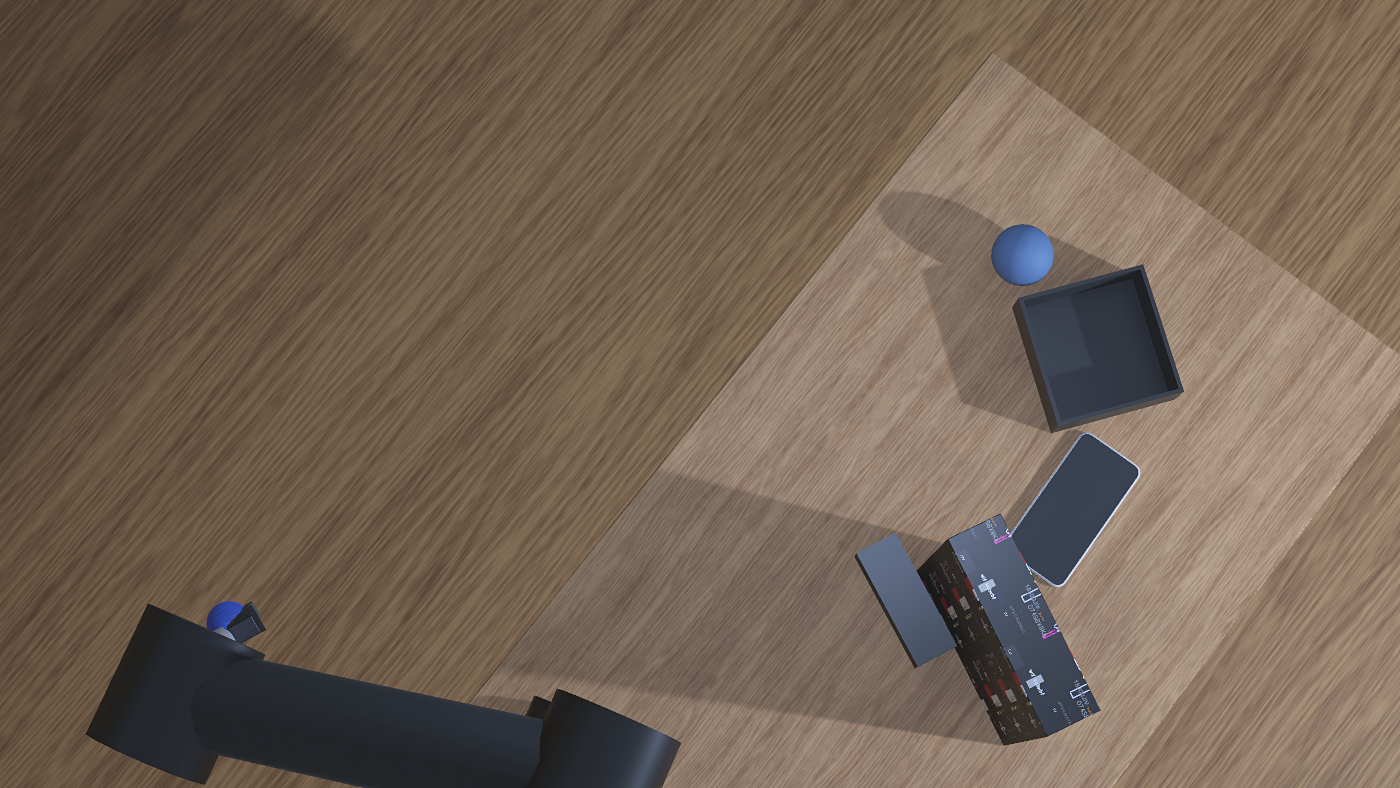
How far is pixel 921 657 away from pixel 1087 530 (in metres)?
0.229

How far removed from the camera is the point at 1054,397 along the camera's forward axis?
94.15 inches

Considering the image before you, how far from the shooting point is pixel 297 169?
3399mm

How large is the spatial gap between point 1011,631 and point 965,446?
0.360 metres

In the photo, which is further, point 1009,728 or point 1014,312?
point 1014,312

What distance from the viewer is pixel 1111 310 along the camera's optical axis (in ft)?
7.906

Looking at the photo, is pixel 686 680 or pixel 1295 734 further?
pixel 1295 734

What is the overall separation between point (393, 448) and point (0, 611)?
624mm

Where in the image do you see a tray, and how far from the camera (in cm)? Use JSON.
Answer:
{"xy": [1097, 348], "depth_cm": 240.2}

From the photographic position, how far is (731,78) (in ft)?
11.259

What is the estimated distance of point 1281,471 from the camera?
238.2cm

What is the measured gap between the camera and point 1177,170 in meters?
3.410

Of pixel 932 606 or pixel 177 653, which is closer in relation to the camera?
pixel 177 653

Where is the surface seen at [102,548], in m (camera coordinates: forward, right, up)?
(3.289, -0.888, -0.230)

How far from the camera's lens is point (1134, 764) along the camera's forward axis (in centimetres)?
324.2

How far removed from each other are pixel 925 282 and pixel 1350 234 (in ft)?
4.061

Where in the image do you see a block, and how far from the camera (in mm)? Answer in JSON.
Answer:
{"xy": [905, 600], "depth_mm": 2321}

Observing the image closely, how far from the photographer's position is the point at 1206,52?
11.305ft

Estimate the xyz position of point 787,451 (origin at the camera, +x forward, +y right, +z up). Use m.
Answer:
(2.381, 0.094, -0.062)
